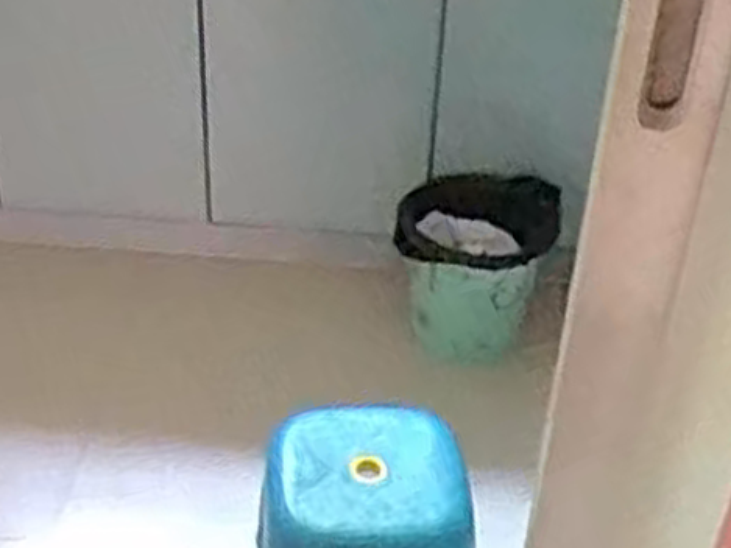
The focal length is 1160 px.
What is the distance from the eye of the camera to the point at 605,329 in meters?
1.053

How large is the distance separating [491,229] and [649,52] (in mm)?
1043

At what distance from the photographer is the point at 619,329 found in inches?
41.30

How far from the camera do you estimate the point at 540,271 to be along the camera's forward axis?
177.0 cm

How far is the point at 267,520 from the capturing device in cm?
146.5

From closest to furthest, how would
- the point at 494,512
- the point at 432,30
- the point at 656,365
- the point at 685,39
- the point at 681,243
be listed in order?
the point at 685,39 → the point at 681,243 → the point at 656,365 → the point at 494,512 → the point at 432,30

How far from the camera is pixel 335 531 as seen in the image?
1.395 m

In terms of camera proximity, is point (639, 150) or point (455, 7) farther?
point (455, 7)

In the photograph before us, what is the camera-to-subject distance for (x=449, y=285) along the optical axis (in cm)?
181.7

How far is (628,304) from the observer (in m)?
1.017

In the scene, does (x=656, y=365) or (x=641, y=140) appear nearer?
(x=641, y=140)

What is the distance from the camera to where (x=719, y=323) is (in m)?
0.972

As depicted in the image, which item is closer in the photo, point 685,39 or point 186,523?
point 685,39

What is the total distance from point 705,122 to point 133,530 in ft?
3.922

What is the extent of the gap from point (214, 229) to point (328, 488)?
31.64 inches

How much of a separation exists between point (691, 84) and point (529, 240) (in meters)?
0.991

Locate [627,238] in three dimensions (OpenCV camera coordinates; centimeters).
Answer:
(21.5, -2.9, 96.8)

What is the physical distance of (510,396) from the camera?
190.9cm

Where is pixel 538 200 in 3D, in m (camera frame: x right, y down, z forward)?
(0.275, -0.118, 1.872)

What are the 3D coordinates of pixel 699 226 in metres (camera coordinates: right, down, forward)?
(0.262, -0.038, 0.931)

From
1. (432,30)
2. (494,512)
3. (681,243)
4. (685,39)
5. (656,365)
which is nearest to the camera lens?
(685,39)

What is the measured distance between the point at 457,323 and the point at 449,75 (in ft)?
1.389

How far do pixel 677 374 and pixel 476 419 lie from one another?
3.004ft
